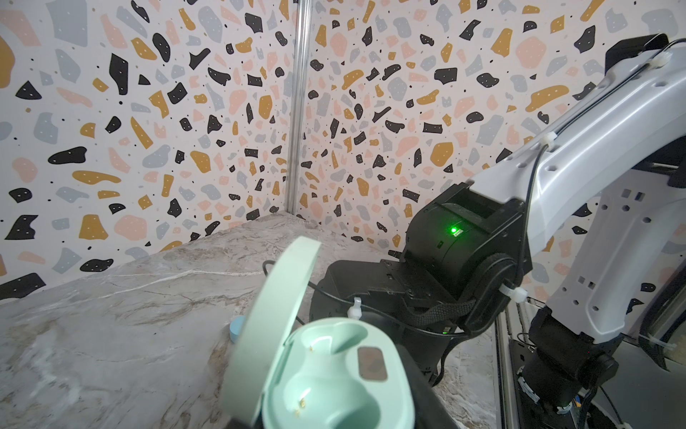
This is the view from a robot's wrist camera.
How far is the point at 477,409 from where the picture was taken?
A) 17.6 cm B) 71.1 cm C) 35.4 cm
-> C
Say the depth of the point at 67,241.
A) 29.6 cm B) 43.7 cm
-> B
The point at 67,241 to the point at 98,211, how far?
A) 13.4 cm B) 6.7 cm
-> B
depth from camera for the point at 58,314
A) 37.4 cm B) 53.6 cm
-> A
Does the camera see the point at 356,226 from a shorter distance than the point at 98,211?
A) No B) Yes
-> A
What's the depth to the point at 445,25?
A) 29.2 cm B) 57.7 cm
-> B
In the actual world, the point at 245,82 is how far from the point at 356,226?
A) 34.9 cm B) 51.8 cm C) 77.0 cm
-> B
